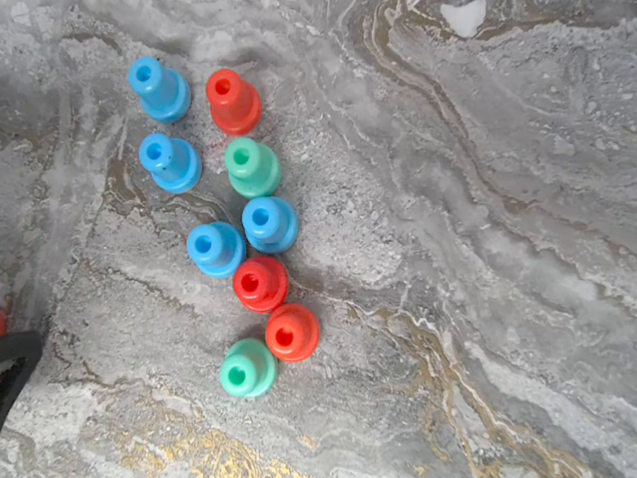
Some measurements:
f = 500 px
How far does the camera sit from the surface at (541, 177)?
9.8 in
Please verify whether the lens is less than 4 in from the surface at (327, 428). True or false?
false
Report the depth value at the surface at (380, 351).
9.7 in
Calculate the distance from the surface at (132, 43) to the surface at (186, 392).
7.2 in
What distance is there between the surface at (380, 351) and the surface at (204, 445)?
3.9 in
Depth reading at the surface at (338, 390)?
9.7 in
Is the surface at (204, 445) less than 17 in from the camera? True or false?
true
How far into the scene is the surface at (186, 392), counting from the camera?
9.9 in
